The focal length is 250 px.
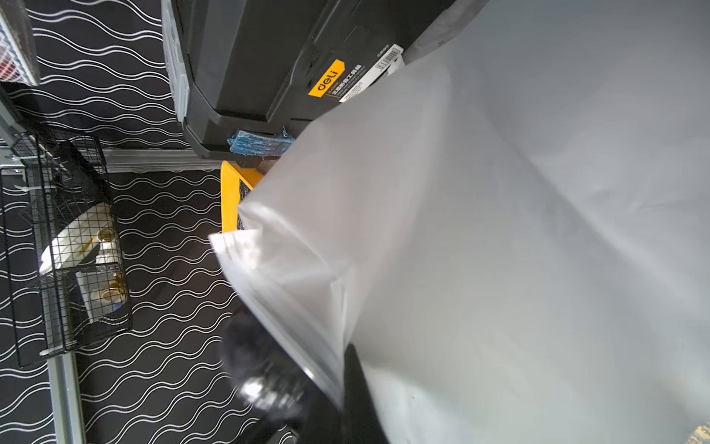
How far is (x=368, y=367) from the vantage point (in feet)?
0.58

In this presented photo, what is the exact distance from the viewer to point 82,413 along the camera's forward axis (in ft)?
1.52

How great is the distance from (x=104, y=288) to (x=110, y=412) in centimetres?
25.2

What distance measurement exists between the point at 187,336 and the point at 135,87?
503 mm

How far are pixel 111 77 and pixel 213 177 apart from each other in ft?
1.09

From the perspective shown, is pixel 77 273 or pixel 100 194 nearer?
pixel 77 273

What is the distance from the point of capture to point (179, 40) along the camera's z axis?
249mm

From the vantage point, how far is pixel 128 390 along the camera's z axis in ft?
1.66

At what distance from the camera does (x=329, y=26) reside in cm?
19.2

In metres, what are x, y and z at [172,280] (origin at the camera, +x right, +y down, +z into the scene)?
(-0.417, 0.144, 0.605)

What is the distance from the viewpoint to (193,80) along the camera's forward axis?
239 millimetres

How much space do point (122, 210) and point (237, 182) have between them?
282 millimetres

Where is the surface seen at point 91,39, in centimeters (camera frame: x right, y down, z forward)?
(-37.0, -24.3, 36.2)

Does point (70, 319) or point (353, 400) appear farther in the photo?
point (70, 319)

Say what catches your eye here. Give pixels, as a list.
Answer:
- zip-top bag [461, 230]

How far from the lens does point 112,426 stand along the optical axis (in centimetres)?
47.8

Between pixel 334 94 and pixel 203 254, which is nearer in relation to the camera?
pixel 334 94

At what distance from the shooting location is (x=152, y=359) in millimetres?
540
